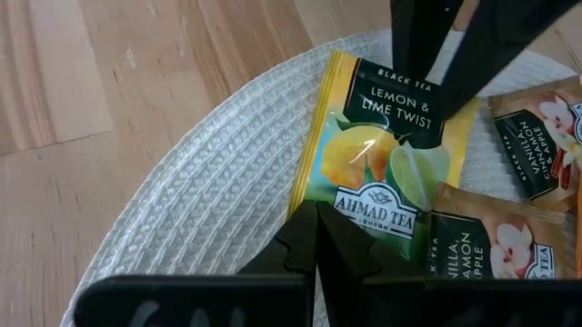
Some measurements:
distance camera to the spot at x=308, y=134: 10.6 cm
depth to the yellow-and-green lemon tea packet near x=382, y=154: 10.8 cm
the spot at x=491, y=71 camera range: 9.7 cm
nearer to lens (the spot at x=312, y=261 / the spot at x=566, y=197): The spot at x=312, y=261
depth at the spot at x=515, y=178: 12.9 cm
